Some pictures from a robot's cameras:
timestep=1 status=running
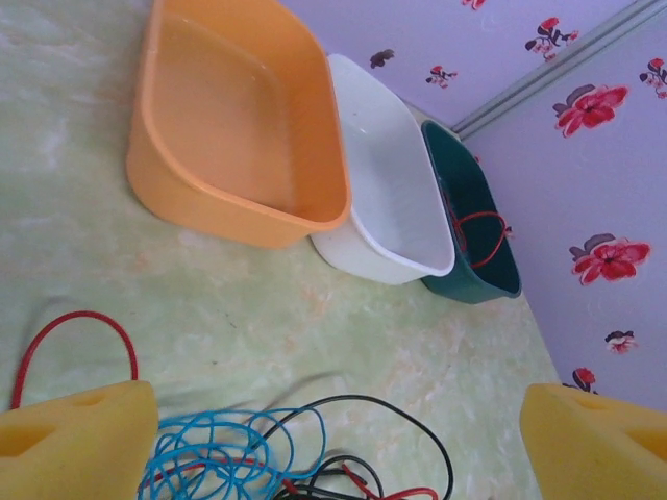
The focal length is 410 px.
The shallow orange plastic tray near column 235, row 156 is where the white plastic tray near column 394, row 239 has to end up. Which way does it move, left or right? Left.
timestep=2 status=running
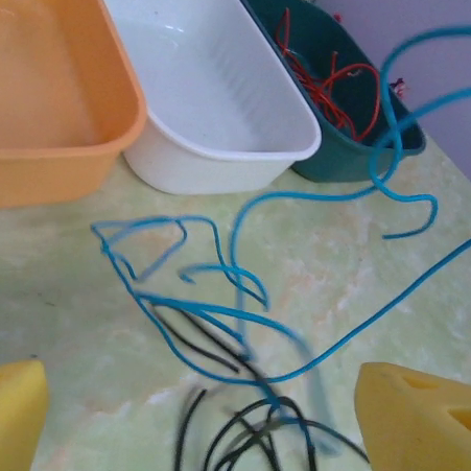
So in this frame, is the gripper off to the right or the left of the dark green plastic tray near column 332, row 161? Left.
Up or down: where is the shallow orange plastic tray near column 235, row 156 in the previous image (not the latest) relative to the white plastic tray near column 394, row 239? Up.
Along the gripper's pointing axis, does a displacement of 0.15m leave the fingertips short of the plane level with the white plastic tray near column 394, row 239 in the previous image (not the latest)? Yes.
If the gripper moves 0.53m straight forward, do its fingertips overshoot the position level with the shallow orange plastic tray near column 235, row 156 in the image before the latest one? Yes.
